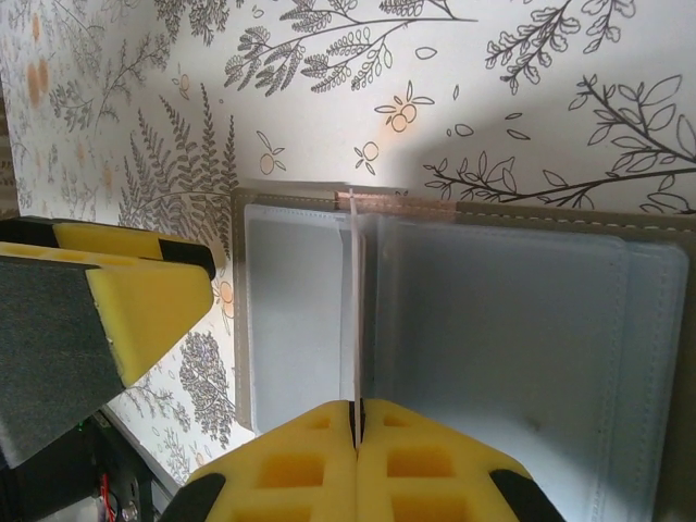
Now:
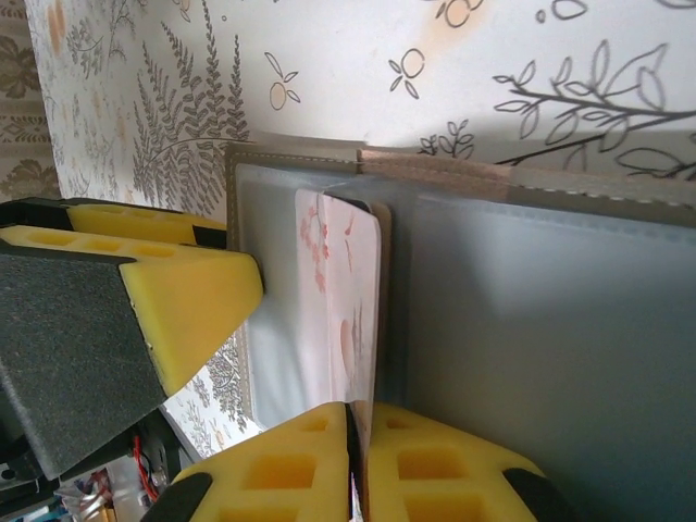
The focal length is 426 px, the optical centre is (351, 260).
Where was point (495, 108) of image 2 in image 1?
[425, 184]
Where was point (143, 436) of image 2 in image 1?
[111, 474]
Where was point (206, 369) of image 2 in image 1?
[188, 393]
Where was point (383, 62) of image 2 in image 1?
[350, 148]
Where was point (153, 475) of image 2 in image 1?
[124, 511]
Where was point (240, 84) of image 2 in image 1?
[234, 152]
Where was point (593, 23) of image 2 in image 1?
[477, 140]
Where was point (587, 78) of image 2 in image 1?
[476, 171]
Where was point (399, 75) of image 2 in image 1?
[361, 158]
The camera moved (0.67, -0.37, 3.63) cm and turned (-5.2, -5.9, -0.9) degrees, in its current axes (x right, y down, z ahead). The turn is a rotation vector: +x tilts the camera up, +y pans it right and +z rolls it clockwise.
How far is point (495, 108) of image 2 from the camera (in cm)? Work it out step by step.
Match in image 1: (425, 184)
Lens distortion: small
Corrected for the turn = (425, 184) rotated by (5.2, 5.9, 0.9) degrees = (475, 143)
Shift in y = 143 - 108 = 35 px
Pixels from centre = 143 - 260 = -117 px
Depth = (focal length * move down - pixels from centre * move ahead) / shift = (426 * (-0.37) - (-117) * 3.63) / 35 = (-157.62 - (-424.71)) / 35 = 267.09 / 35 = 7.6 cm
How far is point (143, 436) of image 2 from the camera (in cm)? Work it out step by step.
Match in image 1: (111, 474)
Lens distortion: small
Corrected for the turn = (111, 474) rotated by (5.2, 5.9, 0.9) degrees = (171, 415)
Shift in x = 171 - 143 = 28 px
Pixels from centre = 171 - 351 = -180 px
Depth = (focal length * move right - pixels from centre * move ahead) / shift = (426 * 0.67 - (-180) * 3.63) / 28 = (285.42 - (-653.4)) / 28 = 938.82 / 28 = 33.5 cm
